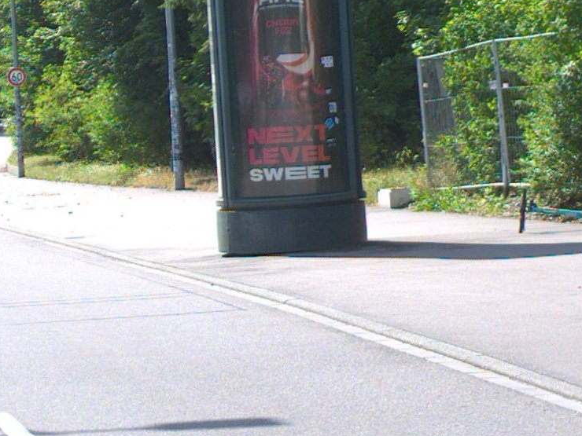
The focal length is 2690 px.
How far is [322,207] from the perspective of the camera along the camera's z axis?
27126 mm

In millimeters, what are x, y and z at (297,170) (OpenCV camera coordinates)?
(65, -482, 27082)

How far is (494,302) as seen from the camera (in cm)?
2035

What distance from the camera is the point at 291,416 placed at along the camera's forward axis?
14339 mm

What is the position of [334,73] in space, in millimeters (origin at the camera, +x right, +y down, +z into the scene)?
(439, -1440, 27062)

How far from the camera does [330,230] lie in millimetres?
27125

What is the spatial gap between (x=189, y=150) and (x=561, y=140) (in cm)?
3333

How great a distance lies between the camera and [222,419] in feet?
46.7

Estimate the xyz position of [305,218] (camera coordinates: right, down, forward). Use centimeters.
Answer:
(14, 0, 2709)

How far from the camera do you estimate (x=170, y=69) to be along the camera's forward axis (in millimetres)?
62954

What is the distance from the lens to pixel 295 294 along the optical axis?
2210cm

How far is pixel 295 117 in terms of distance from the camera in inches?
1067

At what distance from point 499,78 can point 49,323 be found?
47.3 ft

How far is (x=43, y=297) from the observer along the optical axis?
23.8 meters

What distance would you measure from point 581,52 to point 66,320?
1105 centimetres

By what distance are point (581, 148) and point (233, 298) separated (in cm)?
843
